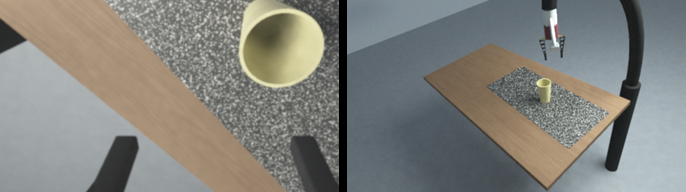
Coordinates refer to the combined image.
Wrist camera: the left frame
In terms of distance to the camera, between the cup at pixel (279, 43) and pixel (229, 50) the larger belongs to pixel (229, 50).
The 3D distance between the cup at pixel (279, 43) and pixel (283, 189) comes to 29 cm.
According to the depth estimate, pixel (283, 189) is 45 cm from the camera.
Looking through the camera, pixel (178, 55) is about 36 cm away.
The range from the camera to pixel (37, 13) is 38 cm.
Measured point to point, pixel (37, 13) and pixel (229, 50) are 26 cm apart.
